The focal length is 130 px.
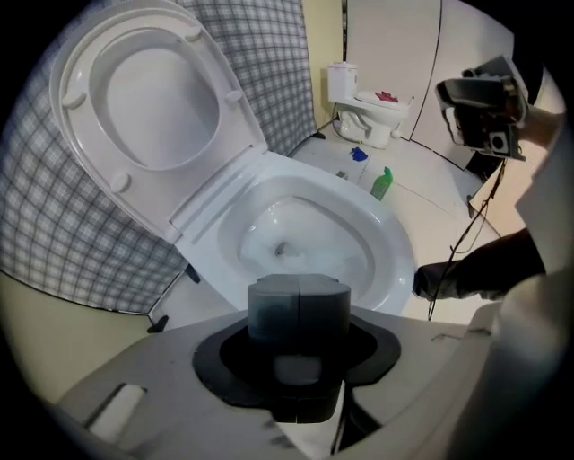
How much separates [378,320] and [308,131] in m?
1.27

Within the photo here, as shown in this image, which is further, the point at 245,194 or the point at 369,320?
the point at 245,194

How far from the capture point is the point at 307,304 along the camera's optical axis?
60mm

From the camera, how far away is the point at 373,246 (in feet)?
0.83

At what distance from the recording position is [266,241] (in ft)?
1.31

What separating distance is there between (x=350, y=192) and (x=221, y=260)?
29.3 centimetres

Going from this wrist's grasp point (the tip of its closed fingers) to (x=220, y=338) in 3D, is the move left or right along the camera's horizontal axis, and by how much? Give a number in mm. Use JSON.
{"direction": "left", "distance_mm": 44}

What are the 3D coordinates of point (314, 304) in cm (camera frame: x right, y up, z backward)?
(1.2, -3.5, -6.0)

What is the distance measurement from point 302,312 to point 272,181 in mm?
322

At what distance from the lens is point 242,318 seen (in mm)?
78

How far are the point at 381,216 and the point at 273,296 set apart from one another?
0.26m

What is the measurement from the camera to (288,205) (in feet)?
1.30

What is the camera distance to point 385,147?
968 millimetres

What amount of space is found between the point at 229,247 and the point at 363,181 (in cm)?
89.3

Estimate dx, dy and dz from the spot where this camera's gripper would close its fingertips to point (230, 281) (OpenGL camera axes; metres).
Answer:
(-0.113, -0.035, -0.109)

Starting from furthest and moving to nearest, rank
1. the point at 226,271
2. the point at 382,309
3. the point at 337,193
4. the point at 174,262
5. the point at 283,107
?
the point at 283,107, the point at 174,262, the point at 337,193, the point at 226,271, the point at 382,309

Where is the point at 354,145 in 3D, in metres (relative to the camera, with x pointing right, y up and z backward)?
(0.570, 0.765, -1.018)

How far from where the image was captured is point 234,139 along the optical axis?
287 mm

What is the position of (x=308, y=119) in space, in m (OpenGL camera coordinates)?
(0.137, 0.876, -0.875)

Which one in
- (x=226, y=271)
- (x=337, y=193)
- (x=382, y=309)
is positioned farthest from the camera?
(x=337, y=193)

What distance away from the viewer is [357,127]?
3.200 feet

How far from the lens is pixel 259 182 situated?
0.32 m

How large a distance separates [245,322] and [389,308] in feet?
0.70

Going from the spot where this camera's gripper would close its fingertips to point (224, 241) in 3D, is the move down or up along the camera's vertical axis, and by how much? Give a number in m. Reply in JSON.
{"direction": "up", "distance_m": 0.030}

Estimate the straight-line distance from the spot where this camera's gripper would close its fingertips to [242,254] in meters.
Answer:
0.29

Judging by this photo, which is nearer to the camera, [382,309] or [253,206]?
[382,309]

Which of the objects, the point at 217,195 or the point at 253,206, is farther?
the point at 253,206
